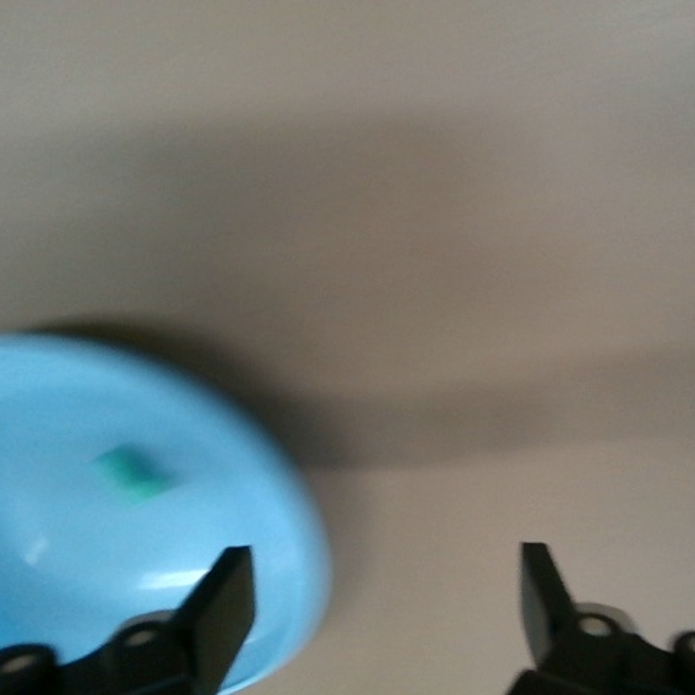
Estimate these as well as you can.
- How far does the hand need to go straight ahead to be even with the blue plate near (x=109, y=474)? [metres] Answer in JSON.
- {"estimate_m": 0.074}
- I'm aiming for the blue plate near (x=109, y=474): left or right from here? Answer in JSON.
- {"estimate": "left"}
